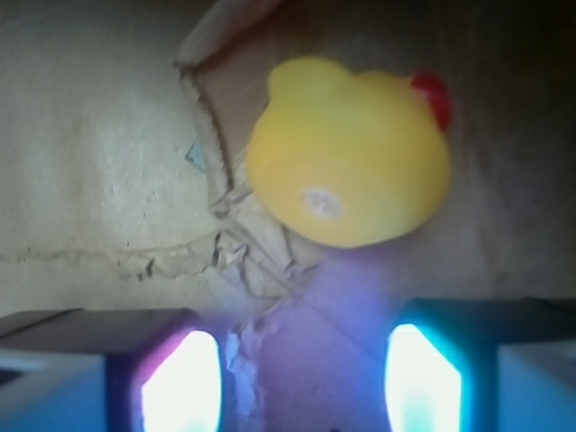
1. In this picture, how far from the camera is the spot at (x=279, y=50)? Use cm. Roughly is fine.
8 centimeters
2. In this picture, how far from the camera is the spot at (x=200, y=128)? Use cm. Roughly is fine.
8 centimeters
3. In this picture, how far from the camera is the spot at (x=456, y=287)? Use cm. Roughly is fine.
7 centimeters
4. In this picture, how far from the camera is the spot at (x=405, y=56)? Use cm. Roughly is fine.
8 centimeters
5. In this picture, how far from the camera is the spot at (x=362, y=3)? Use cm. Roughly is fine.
8 centimeters
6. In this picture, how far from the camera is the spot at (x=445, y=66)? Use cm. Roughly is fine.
8 centimeters
